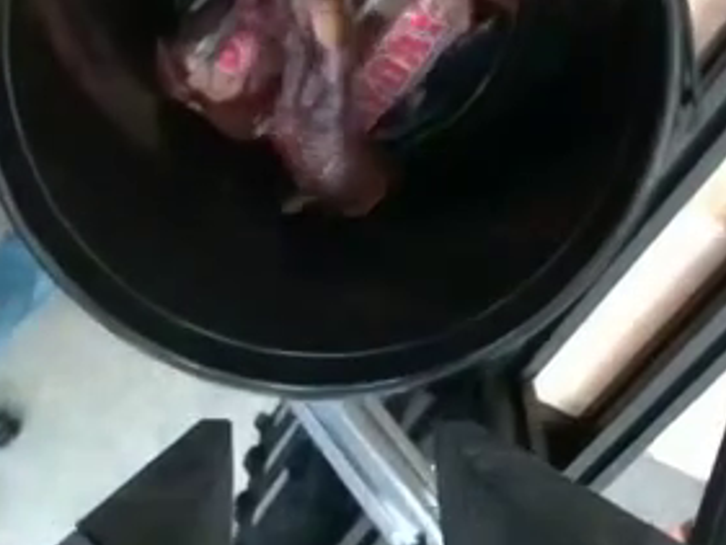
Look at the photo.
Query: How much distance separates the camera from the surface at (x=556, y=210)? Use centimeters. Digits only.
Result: 20.9
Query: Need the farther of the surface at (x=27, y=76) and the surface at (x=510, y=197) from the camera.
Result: surface at (x=510, y=197)
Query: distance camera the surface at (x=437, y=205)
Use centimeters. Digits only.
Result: 25.5
